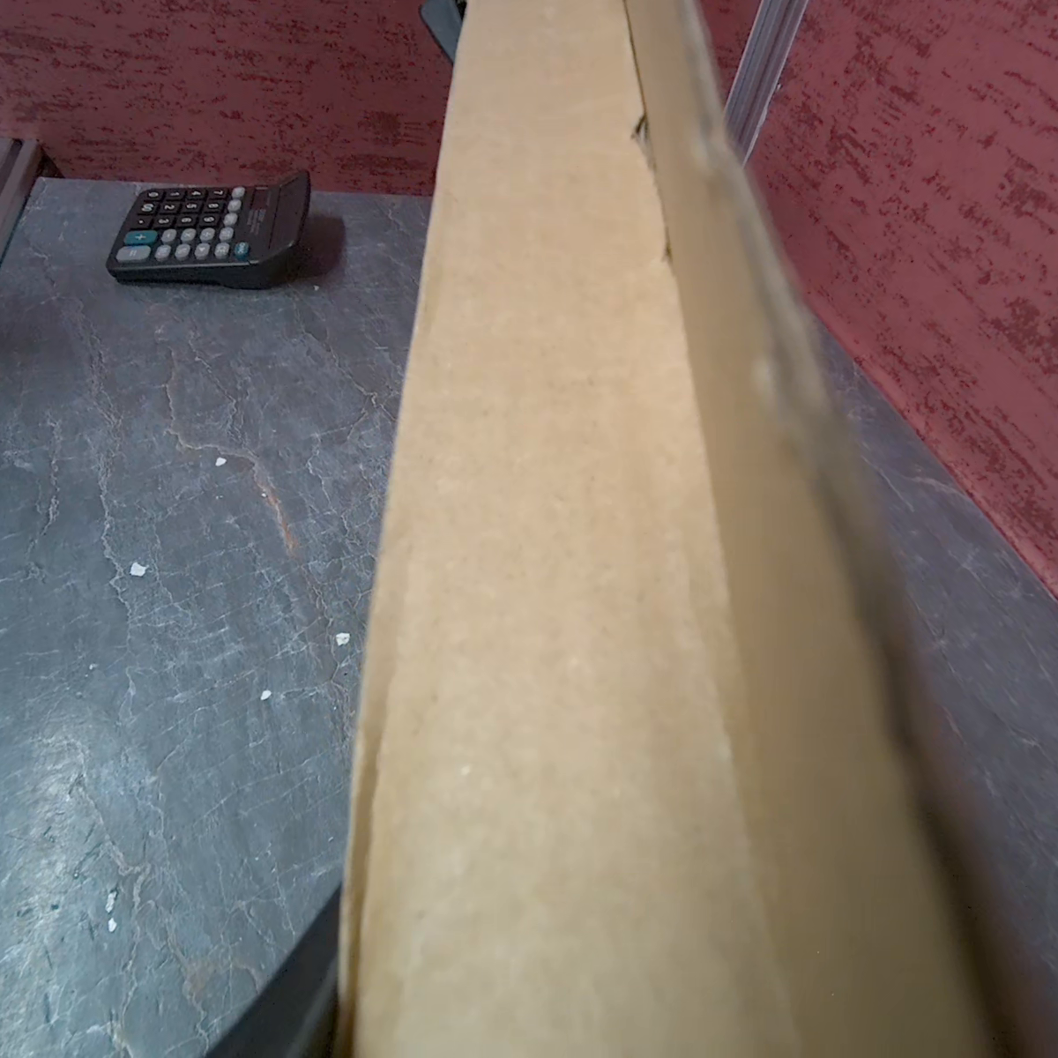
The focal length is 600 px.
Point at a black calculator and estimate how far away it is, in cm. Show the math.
Pixel: (222, 236)
Endpoints: (111, 248), (304, 228)
Apparent span = √((304 - 111)² + (248 - 228)²) = 194 px
Real span ≈ 14.5 cm
Depth = focal length · real span / apparent span = 600 · 14.5 / 194 = 44.8 cm
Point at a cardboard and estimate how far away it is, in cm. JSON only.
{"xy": [651, 865], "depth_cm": 6.5}
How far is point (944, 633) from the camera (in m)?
0.400
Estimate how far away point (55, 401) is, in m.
0.378
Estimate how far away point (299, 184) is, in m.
0.510
